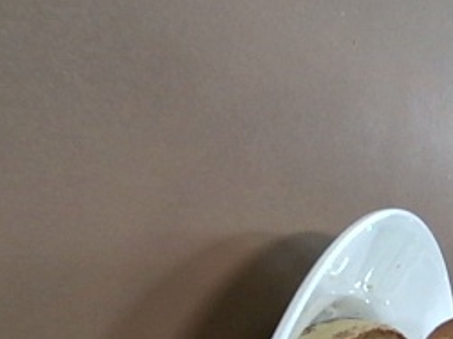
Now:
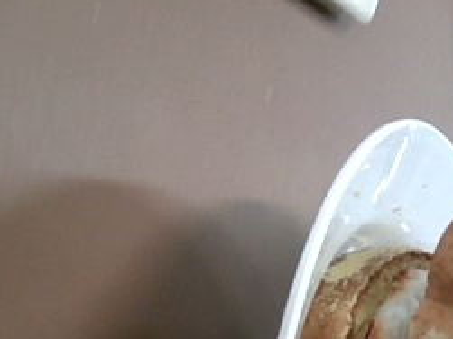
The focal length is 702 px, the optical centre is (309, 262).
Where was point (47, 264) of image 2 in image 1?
[150, 19]
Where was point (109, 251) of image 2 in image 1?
[207, 31]
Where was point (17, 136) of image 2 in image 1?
out of view
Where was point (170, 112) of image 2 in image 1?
out of view
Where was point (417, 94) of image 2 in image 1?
out of view
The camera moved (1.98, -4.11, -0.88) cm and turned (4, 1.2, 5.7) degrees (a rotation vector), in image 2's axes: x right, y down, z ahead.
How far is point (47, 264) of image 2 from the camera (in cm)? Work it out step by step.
Match in image 1: (150, 19)
Lens distortion: small
Corrected for the turn = (150, 19) rotated by (-4, -1.2, -5.7) degrees = (117, 89)
Disparity in y = 89 - 264 = -175 px
Pixels from centre = 89 - 262 = -173 px
Depth = (focal length · move down - pixels from centre · move ahead) / disparity = (702 · (-4.11) - (-173) · (-0.88)) / (-175) = (-2885.22 - 152.24) / (-175) = -3037.46 / (-175) = 17.4 cm
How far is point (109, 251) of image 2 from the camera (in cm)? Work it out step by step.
Match in image 1: (207, 31)
Lens distortion: small
Corrected for the turn = (207, 31) rotated by (-4, -1.2, -5.7) degrees = (174, 95)
Disparity in y = 95 - 251 = -156 px
Pixels from centre = 95 - 262 = -167 px
Depth = (focal length · move down - pixels from centre · move ahead) / disparity = (702 · (-4.11) - (-167) · (-0.88)) / (-156) = (-2885.22 - 146.96) / (-156) = -3032.18 / (-156) = 19.4 cm
